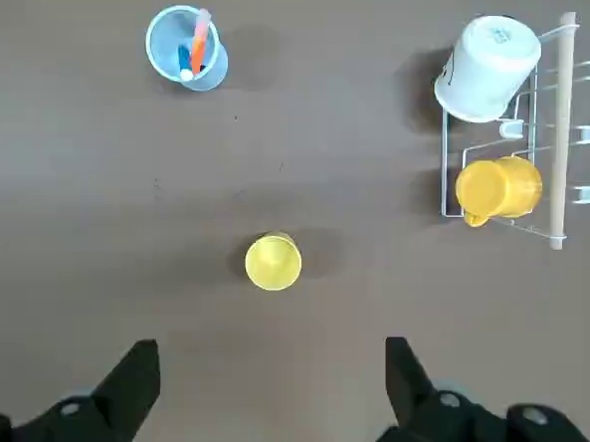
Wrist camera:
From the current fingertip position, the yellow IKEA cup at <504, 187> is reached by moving 236 millimeters right, 42 millimeters up and 273 millimeters forward.
